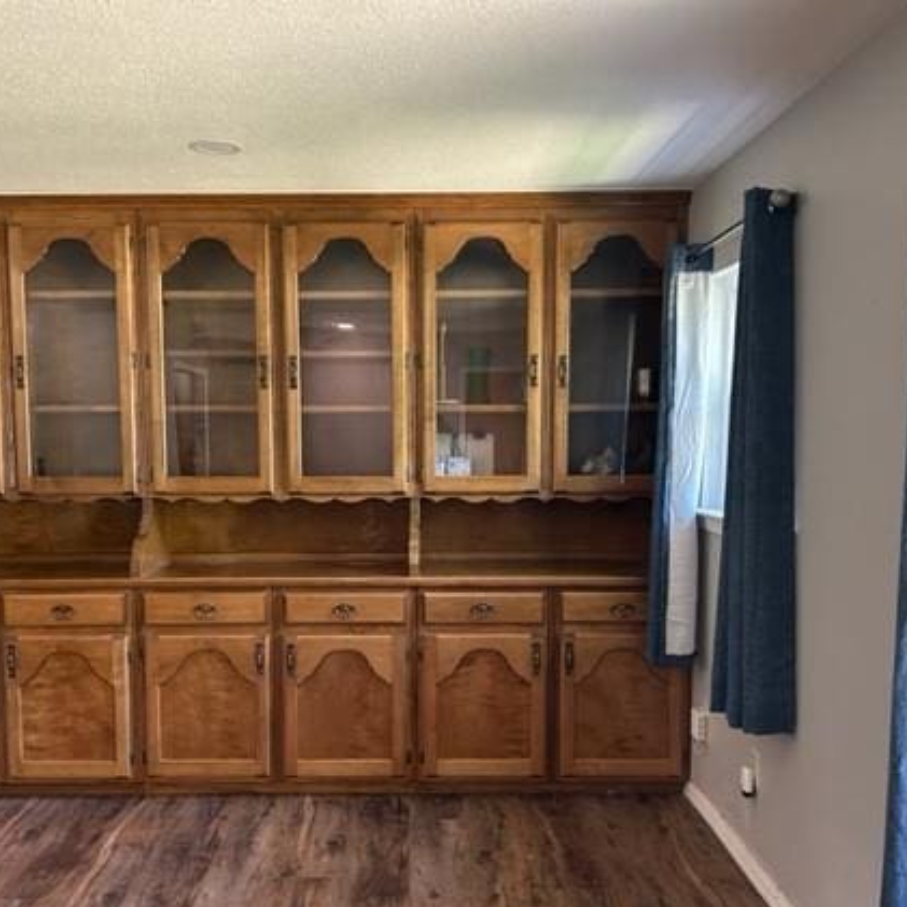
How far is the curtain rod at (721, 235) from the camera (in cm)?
290.7
